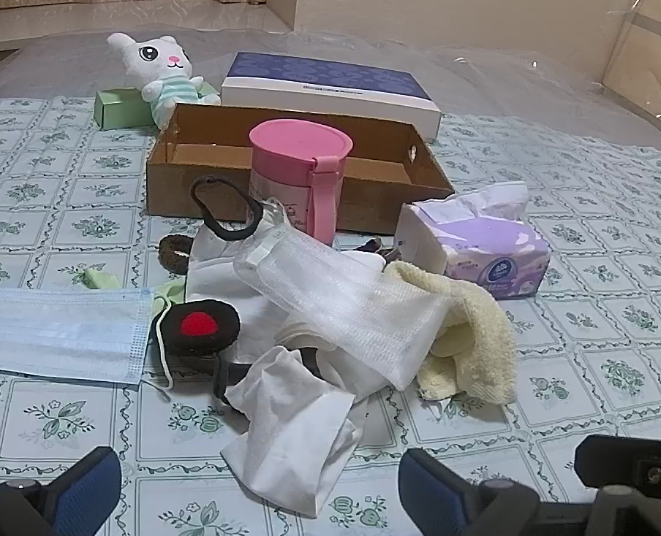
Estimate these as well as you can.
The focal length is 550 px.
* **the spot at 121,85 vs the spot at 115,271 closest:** The spot at 115,271
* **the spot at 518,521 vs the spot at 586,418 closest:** The spot at 518,521
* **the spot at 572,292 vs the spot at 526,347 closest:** The spot at 526,347
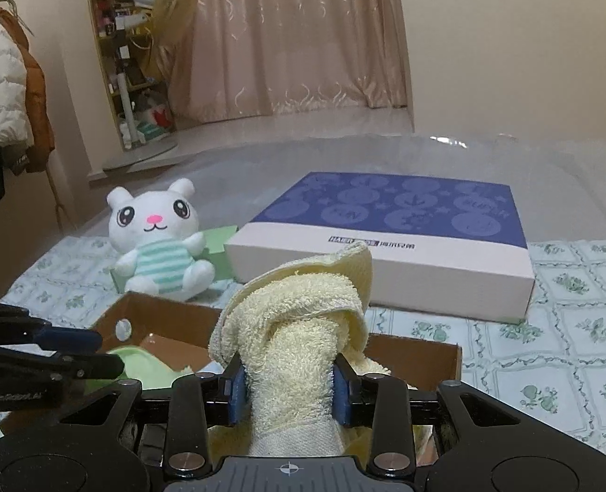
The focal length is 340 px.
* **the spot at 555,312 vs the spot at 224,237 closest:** The spot at 555,312
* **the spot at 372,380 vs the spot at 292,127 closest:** The spot at 372,380
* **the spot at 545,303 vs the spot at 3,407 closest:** The spot at 3,407
